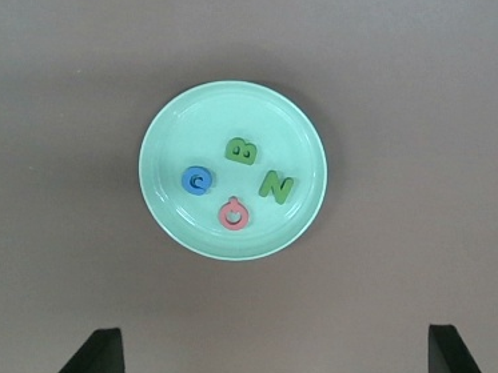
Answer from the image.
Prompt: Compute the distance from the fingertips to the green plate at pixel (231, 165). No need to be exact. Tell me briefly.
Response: 412 mm in a straight line.

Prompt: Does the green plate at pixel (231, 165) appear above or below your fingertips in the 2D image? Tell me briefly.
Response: In the 2D image, the green plate at pixel (231, 165) is above the fingertips.

